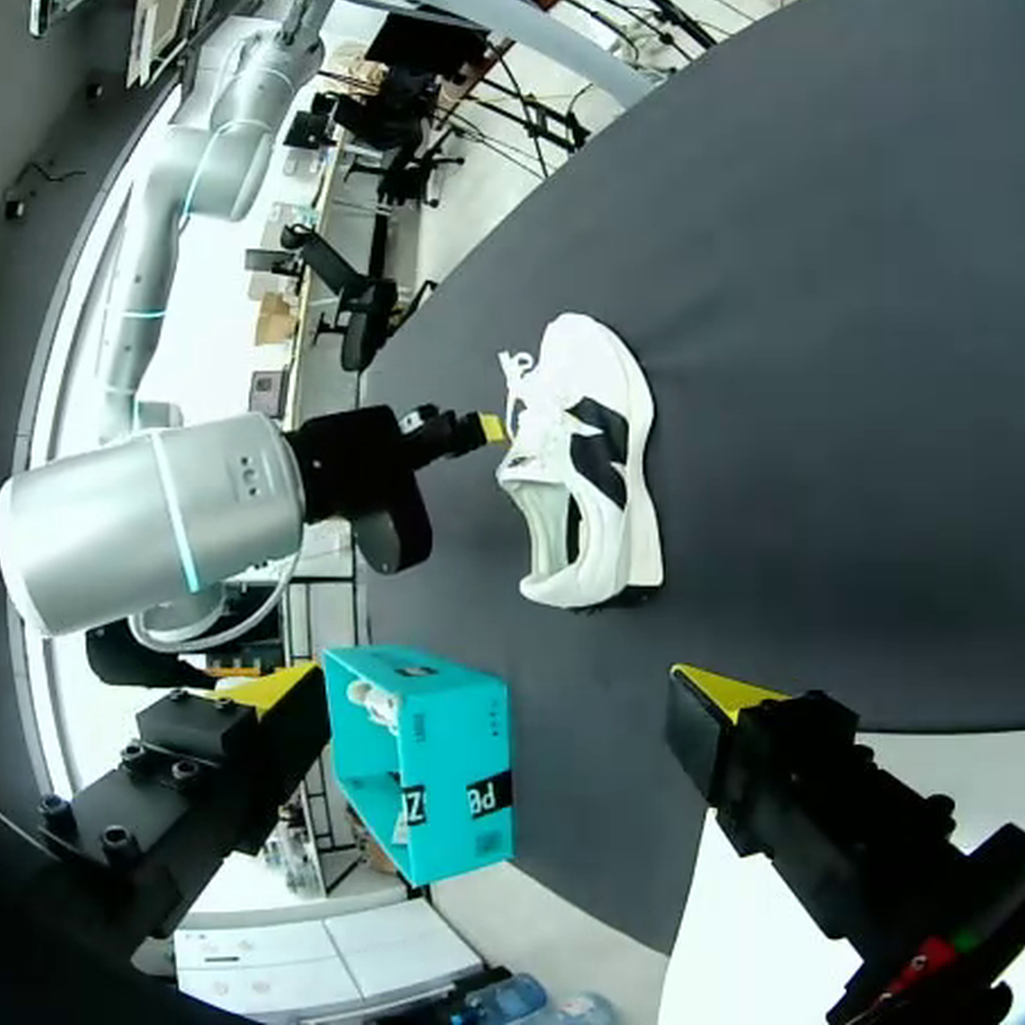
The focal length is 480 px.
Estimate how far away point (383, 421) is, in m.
0.315
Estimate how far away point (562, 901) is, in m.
1.453
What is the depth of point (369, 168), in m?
2.502
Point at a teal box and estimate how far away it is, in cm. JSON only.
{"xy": [440, 774], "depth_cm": 51.5}
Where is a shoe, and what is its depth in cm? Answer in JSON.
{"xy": [580, 408], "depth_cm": 41.7}
